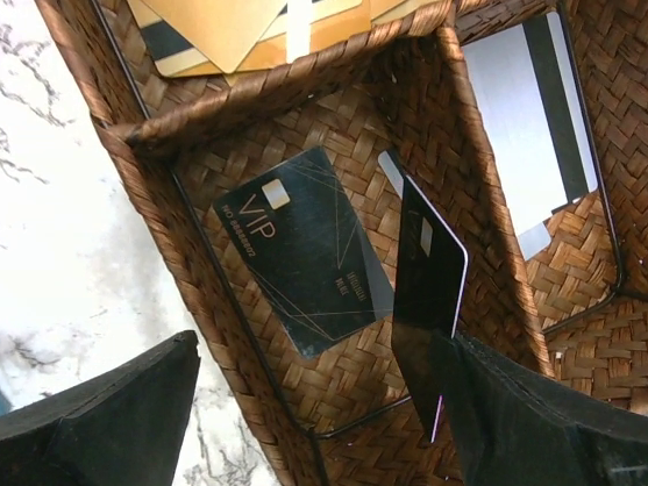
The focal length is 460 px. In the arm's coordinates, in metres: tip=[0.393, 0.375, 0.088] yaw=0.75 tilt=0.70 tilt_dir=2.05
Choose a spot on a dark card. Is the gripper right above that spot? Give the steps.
Dark card: at (291, 221)
Spot straight below the gripper: (295, 297)
Error right in the image ≈ -0.001 m
Error up in the image ≈ 0.035 m
Image right, in the arm's axes = (cos(yaw), sin(yaw)) = (cos(0.75), sin(0.75)) = (0.732, 0.682)
Image up, in the arm's axes = (-sin(yaw), cos(yaw)) = (-0.682, 0.732)
Move = error right × image right + error up × image up = -0.001 × (0.732, 0.682) + 0.035 × (-0.682, 0.732) = (-0.025, 0.025) m
Goal = tip + move = (0.393, 0.375) + (-0.025, 0.025) = (0.368, 0.400) m
Distance to move = √((-0.025)² + 0.025²) = 0.035 m
Lined up (within 0.02 m)? 0.035 ≥ 0.02, so no
